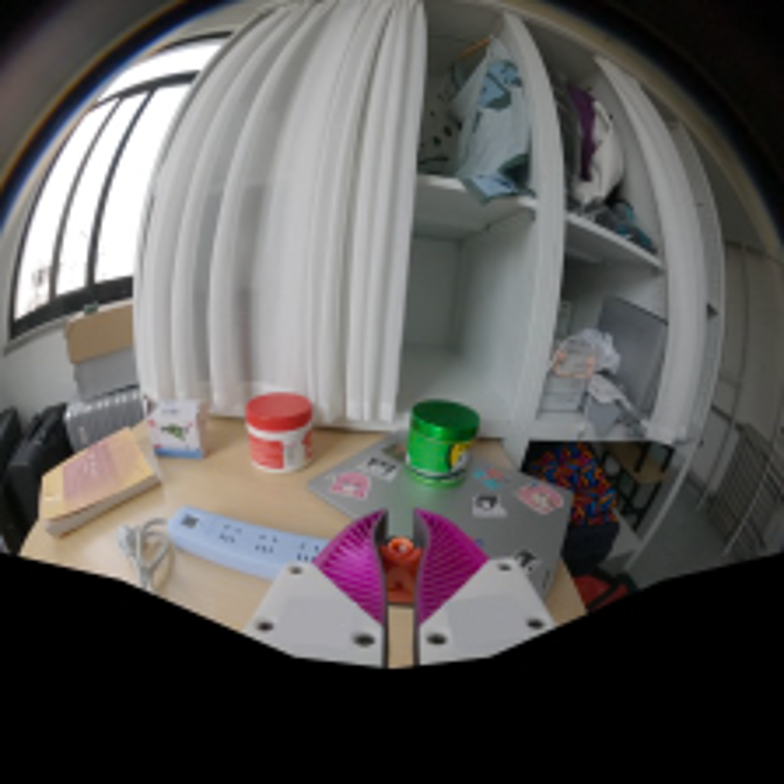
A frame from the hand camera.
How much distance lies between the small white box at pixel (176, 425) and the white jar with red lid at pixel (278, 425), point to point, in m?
0.18
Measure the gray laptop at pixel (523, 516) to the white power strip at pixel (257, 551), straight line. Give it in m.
0.30
